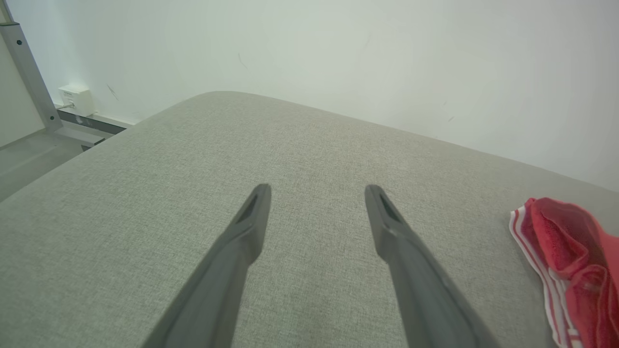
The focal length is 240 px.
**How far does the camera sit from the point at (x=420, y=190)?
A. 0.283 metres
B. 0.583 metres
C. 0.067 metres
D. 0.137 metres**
A

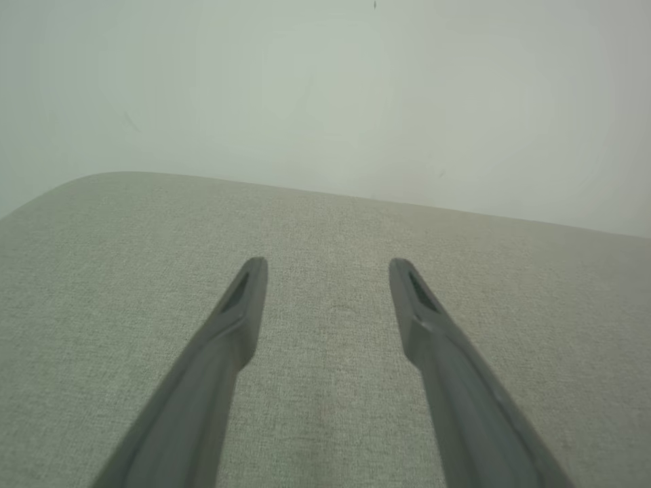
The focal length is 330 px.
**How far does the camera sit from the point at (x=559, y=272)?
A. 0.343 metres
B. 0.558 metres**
A

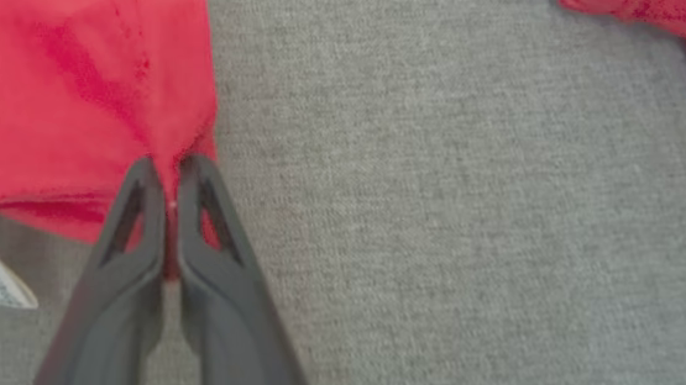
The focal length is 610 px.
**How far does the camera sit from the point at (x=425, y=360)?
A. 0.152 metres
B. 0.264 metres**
A

